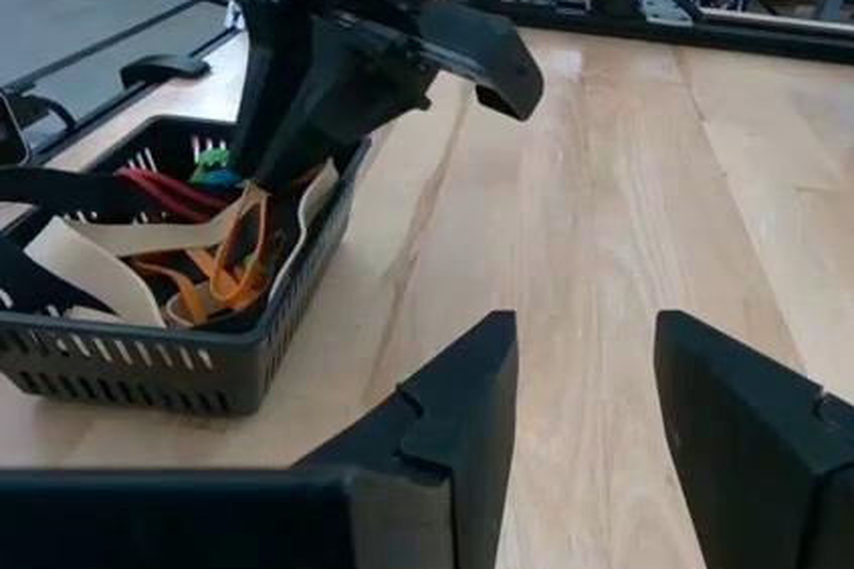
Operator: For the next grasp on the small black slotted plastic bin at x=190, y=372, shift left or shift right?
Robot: left
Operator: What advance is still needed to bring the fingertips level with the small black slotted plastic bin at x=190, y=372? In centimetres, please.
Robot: 9.4 cm
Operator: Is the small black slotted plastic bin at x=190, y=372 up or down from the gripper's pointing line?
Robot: down
